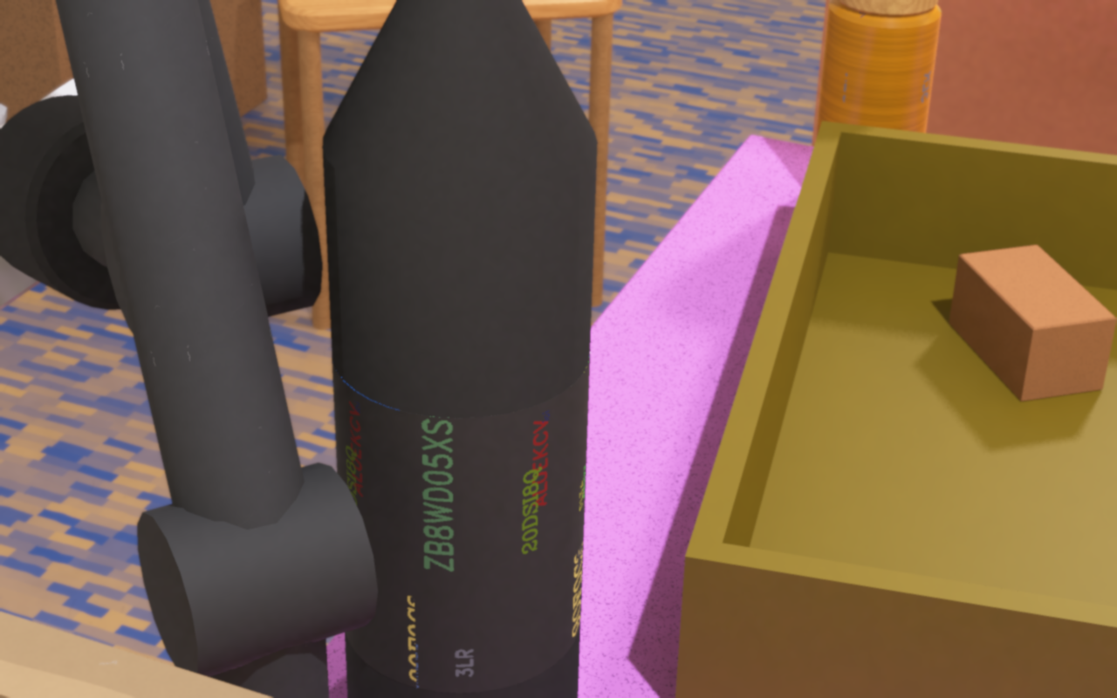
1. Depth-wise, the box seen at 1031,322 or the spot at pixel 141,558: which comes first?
spot at pixel 141,558
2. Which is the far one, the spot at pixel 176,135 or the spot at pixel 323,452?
spot at pixel 323,452
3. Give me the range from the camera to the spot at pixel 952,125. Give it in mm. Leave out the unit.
1341
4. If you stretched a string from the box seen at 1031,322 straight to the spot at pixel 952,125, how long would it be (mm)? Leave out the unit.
472
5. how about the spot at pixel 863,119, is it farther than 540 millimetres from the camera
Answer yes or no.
yes
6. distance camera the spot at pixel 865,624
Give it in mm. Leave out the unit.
677
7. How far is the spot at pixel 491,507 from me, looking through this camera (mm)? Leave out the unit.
629
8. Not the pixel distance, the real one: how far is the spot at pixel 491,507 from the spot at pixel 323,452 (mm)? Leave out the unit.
1733
